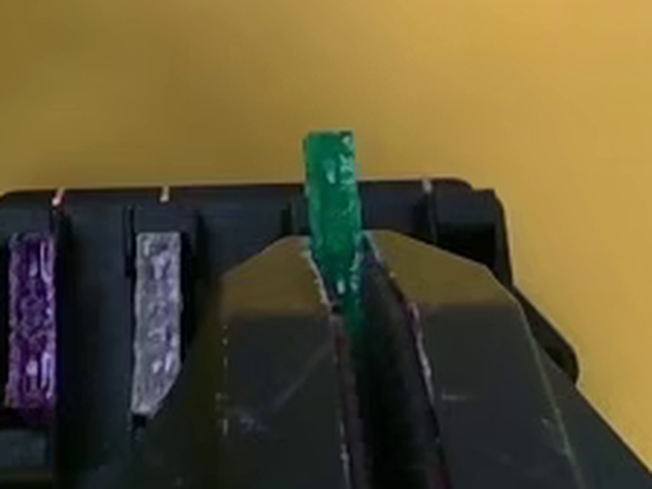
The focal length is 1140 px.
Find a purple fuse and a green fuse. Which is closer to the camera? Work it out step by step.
Purple fuse: pixel (36, 251), depth ≈ 13.0 cm
Green fuse: pixel (333, 187), depth ≈ 10.9 cm
Depths: 10.9 < 13.0
Closer to the camera: green fuse
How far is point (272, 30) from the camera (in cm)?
16.5
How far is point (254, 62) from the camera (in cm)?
16.3
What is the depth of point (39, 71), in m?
0.162
